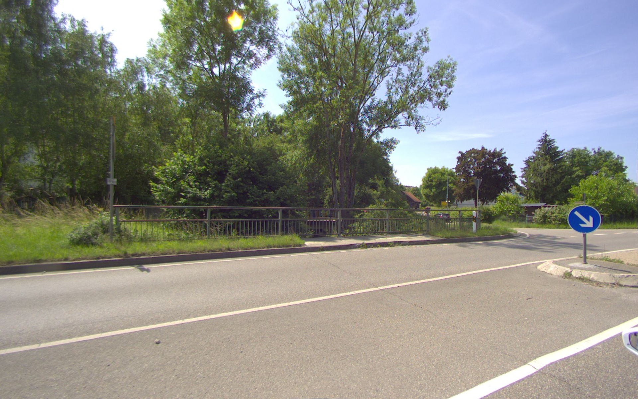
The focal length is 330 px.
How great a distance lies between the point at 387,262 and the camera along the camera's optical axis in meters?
7.68

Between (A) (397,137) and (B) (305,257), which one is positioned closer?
(B) (305,257)

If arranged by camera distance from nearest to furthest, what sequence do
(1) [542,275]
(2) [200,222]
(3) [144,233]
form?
(1) [542,275] → (3) [144,233] → (2) [200,222]

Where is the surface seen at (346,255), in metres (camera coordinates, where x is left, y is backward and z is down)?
(-0.66, -8.49, 1.34)

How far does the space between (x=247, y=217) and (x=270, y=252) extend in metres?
4.07

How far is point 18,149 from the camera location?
1490cm

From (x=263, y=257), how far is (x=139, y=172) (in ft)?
65.0

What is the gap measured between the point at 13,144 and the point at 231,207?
11.6 m

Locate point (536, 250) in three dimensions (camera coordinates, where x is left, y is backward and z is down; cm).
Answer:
(-683, -1039, 148)

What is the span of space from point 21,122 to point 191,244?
1320 centimetres

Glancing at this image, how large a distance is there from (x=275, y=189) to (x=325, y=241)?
3.01 metres

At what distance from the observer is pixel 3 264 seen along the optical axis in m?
6.00

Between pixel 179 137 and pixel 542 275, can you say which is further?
pixel 179 137

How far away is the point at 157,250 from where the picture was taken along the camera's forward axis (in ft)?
24.6

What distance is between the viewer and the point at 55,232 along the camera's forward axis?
795cm

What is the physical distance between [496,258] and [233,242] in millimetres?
6876

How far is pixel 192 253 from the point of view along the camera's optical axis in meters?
7.77

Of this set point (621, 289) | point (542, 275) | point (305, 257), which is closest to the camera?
point (621, 289)

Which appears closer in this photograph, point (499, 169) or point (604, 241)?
point (604, 241)

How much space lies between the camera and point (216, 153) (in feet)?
44.2

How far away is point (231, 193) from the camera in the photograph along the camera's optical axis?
38.1ft

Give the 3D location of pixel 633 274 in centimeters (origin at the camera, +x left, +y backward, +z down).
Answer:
(-608, -638, 136)

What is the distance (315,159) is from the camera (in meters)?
24.8
